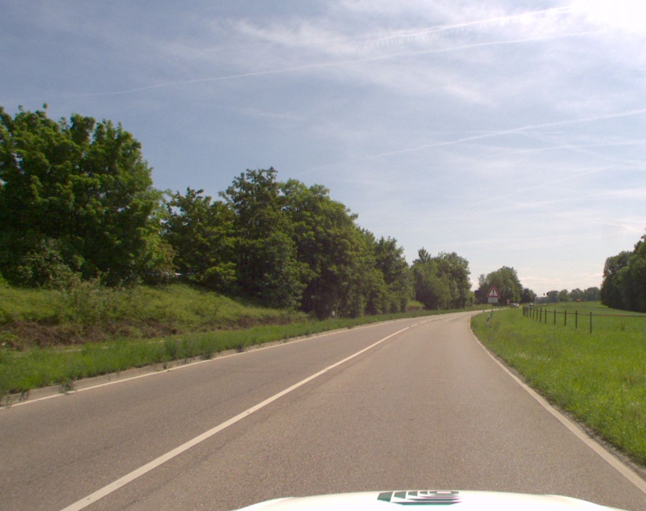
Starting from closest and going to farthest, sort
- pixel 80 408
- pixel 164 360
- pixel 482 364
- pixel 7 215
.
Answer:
pixel 80 408, pixel 482 364, pixel 164 360, pixel 7 215

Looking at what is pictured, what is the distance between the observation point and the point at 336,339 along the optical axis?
21.2 meters

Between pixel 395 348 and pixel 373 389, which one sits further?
pixel 395 348

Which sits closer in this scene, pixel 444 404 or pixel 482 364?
pixel 444 404

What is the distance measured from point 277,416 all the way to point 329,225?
3876 centimetres

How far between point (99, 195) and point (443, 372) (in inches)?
936

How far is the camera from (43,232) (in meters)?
24.6

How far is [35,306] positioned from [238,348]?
6.78m

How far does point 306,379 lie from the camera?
9.98 metres

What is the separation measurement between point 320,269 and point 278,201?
6.32m

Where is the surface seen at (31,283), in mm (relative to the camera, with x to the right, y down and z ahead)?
(-11812, 1303, 23330)

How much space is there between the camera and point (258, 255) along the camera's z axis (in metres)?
37.4

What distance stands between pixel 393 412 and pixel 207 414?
2.55 meters

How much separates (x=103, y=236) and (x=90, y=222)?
249 centimetres

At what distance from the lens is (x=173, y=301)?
28172 mm

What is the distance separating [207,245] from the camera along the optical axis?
36968mm

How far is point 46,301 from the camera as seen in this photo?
2044cm

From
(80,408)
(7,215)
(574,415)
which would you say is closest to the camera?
(574,415)

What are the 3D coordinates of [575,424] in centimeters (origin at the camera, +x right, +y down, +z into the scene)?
(311, 204, 555)

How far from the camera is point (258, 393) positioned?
8462mm

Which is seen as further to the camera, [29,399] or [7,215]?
[7,215]

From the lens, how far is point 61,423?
6744mm

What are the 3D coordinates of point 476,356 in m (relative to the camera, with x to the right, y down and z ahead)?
(4.49, 2.89, 13.82)
